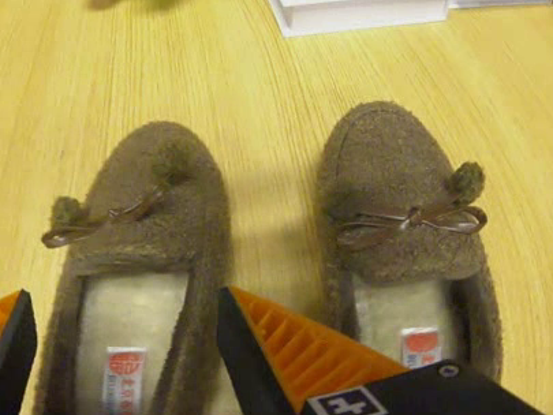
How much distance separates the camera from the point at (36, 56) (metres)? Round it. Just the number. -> 0.36
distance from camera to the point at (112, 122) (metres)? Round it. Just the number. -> 0.32
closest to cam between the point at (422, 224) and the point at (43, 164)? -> point at (422, 224)
